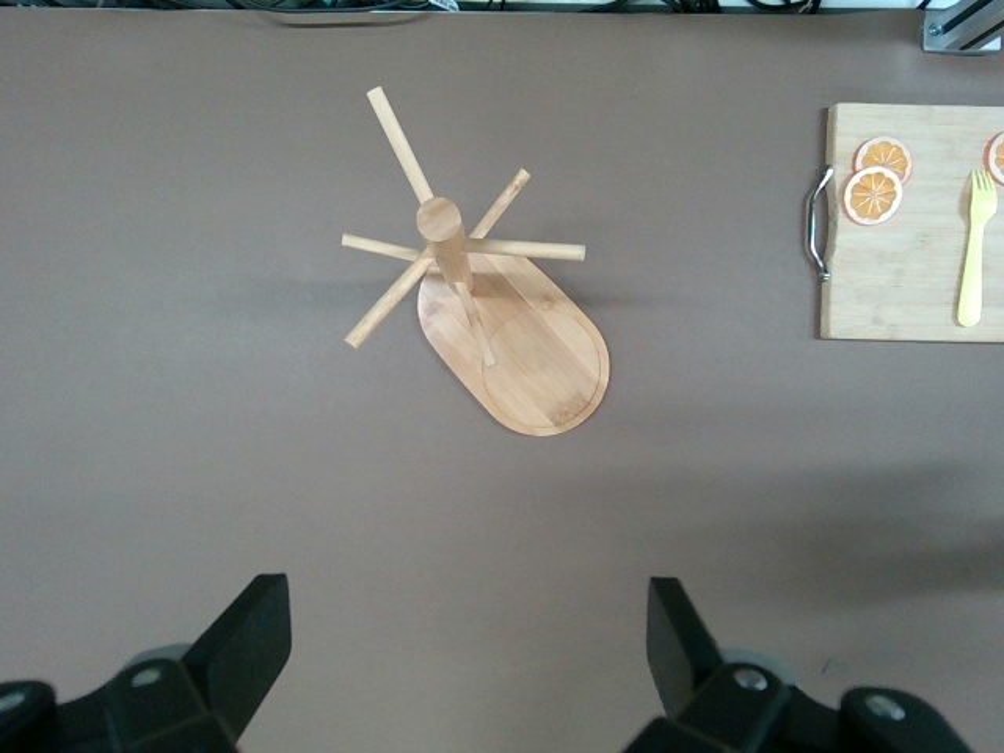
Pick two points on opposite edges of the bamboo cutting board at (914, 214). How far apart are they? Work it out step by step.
Real size ~ 23.6 cm
Endpoints: (912, 340), (916, 106)
Size in pixels = sqrt((916 - 912)**2 + (340 - 106)**2) = 234 px
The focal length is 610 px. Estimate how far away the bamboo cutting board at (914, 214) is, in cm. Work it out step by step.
Distance = focal length * real size / size in pixels = 610 * 23.6 / 234 = 61.5 cm
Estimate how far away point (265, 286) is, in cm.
61.0
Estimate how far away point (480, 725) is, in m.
0.639
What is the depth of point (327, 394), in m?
0.617
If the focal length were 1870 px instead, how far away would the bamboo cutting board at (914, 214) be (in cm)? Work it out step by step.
Distance = focal length * real size / size in pixels = 1870 * 23.6 / 234 = 188.6 cm
